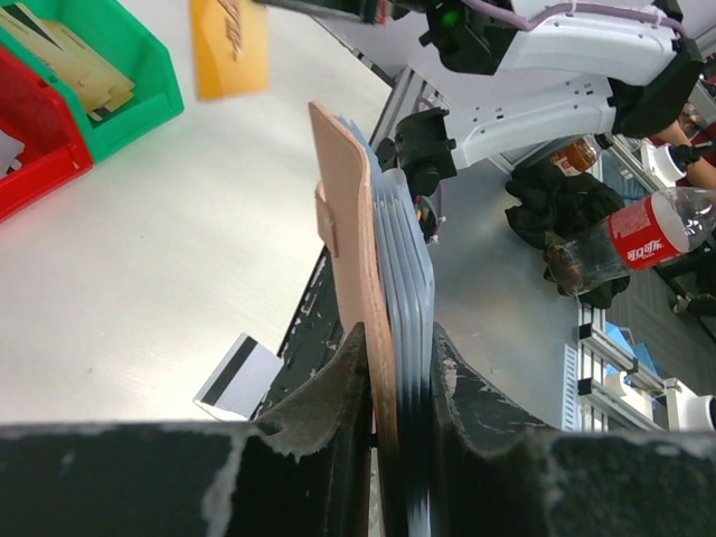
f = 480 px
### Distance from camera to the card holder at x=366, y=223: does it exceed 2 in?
yes

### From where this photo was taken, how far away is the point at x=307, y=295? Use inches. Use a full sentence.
The camera is separated from the point at x=307, y=295 by 22.4 in.

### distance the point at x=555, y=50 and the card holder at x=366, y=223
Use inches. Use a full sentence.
Measured point to point, the point at x=555, y=50 and the card holder at x=366, y=223 are 16.2 in apart.

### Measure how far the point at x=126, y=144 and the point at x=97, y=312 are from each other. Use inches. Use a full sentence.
Measured point to point, the point at x=126, y=144 and the point at x=97, y=312 are 6.6 in apart.

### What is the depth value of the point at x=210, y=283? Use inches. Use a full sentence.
In camera coordinates, the point at x=210, y=283 has a depth of 20.2 in.

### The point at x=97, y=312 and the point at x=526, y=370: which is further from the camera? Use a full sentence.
Ranking the point at x=97, y=312 and the point at x=526, y=370 by depth, the farther comes out as the point at x=526, y=370.

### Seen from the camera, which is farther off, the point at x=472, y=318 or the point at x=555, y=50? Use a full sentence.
In this photo, of the point at x=472, y=318 and the point at x=555, y=50, the more distant one is the point at x=472, y=318.

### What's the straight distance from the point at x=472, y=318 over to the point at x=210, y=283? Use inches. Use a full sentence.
The point at x=210, y=283 lies at a distance from the point at x=472, y=318 of about 15.1 in.

